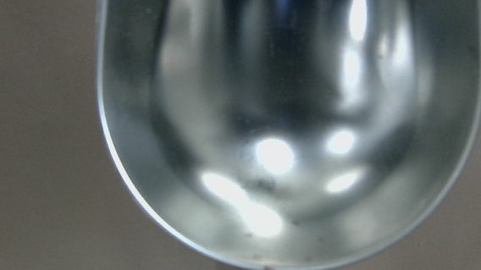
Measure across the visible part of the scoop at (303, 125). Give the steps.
Actual size ≈ 13.1 cm
Edge pixels: (102, 125), (476, 125)
Apparent size = 476 - 102 = 374 px
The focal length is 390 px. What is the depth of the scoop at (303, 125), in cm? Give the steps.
Distance = focal length * actual size / apparent size = 390 * 13.1 / 374 = 13.7 cm
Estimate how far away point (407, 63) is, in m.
0.140
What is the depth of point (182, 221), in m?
0.119
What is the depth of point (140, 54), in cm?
13.8
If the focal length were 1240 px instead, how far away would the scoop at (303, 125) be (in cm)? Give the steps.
Distance = focal length * actual size / apparent size = 1240 * 13.1 / 374 = 43.4 cm
